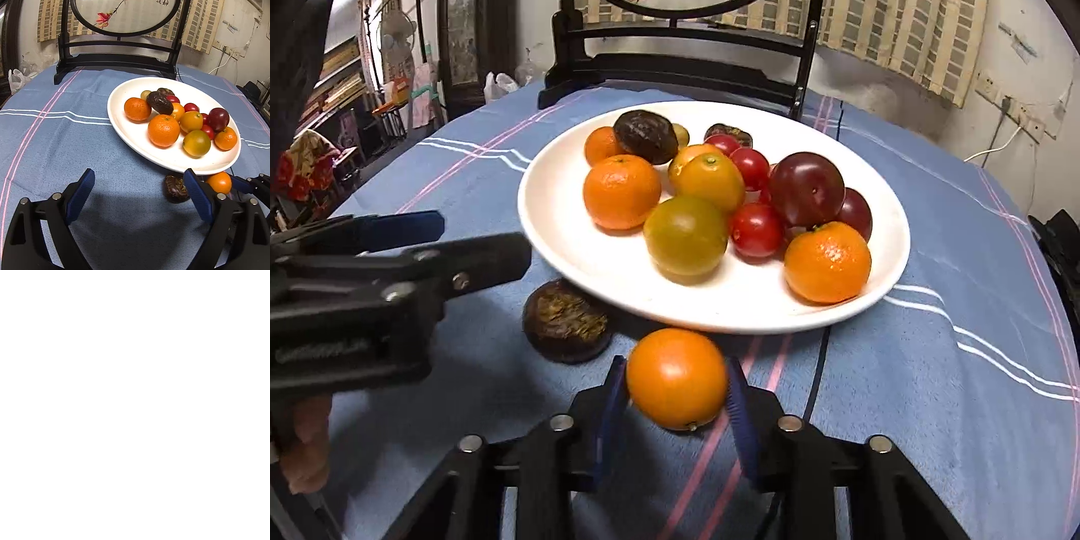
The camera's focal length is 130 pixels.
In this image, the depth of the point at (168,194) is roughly 128 mm.
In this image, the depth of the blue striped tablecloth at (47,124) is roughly 185 mm.
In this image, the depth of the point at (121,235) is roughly 102 mm.
